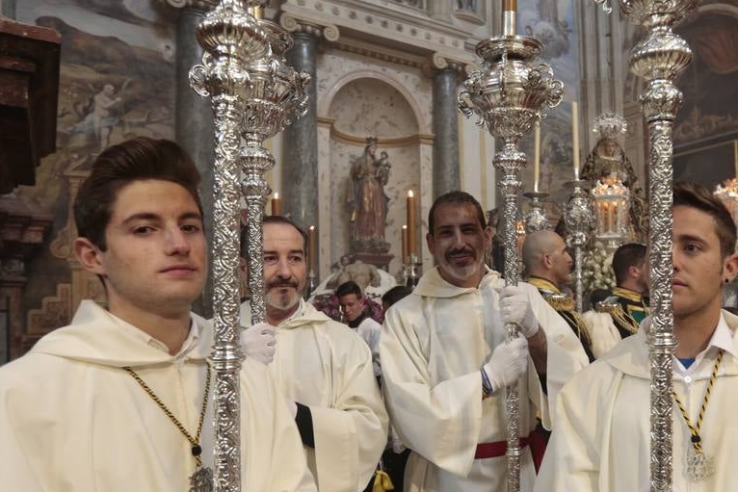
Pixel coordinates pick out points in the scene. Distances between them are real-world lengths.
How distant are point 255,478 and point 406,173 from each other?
1210cm

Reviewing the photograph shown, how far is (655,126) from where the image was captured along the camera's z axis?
1.54m

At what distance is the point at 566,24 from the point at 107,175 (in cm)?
1675

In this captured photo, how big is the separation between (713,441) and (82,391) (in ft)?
5.06

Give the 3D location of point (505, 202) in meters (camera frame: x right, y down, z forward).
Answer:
(0.49, -0.15, 2.33)

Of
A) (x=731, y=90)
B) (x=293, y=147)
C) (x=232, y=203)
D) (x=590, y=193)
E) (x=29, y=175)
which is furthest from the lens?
(x=731, y=90)

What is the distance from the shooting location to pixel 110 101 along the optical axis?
1095cm

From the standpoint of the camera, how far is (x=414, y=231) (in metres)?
5.23

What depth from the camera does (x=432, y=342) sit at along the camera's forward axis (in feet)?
9.29

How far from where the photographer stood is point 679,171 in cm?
1501

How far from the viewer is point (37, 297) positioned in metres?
9.79

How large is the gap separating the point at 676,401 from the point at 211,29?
4.77 ft

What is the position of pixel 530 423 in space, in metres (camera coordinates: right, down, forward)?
(0.68, 0.75, 2.68)

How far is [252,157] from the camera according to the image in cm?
226

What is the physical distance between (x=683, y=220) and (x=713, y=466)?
26.5 inches

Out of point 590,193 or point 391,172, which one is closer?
point 590,193

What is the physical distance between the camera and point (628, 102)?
55.1ft

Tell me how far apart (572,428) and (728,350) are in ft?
1.59

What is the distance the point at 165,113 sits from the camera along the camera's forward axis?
11314 millimetres

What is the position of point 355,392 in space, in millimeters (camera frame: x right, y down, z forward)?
(-44, 577, 2592)

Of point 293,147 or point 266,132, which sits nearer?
point 266,132

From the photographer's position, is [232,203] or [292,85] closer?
[232,203]

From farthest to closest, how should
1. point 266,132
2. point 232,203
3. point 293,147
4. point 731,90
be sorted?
point 731,90 → point 293,147 → point 266,132 → point 232,203
